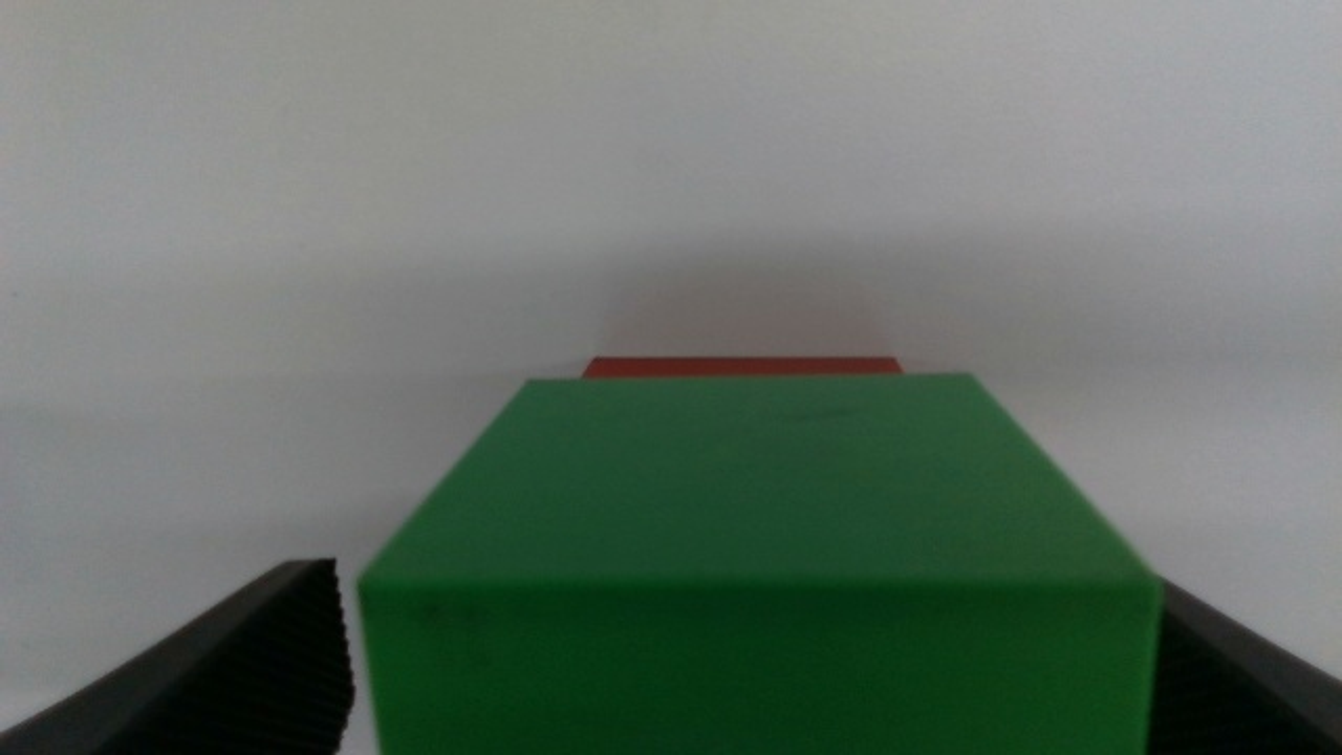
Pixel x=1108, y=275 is 0.0 centimeters above the table.
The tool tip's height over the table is 5.0 centimeters.
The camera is 15.8 centimeters above the table.
